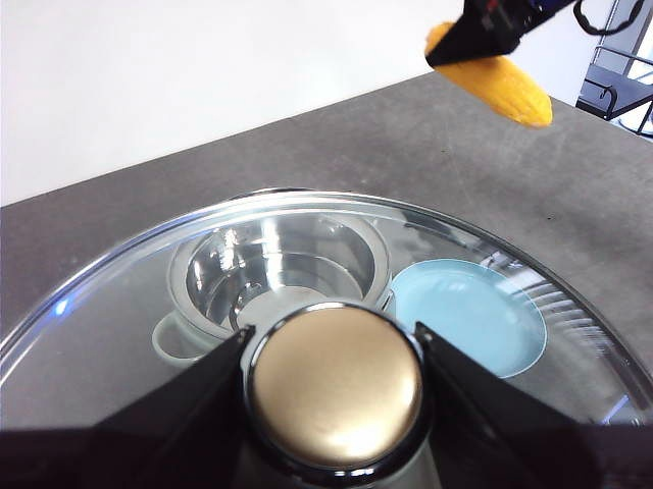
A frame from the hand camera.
which farther the spot at (265, 130) or the spot at (105, 306) - the spot at (265, 130)
farthest of the spot at (482, 127) and the spot at (10, 273) - the spot at (482, 127)
camera depth of the spot at (158, 128) - 85.7 centimeters
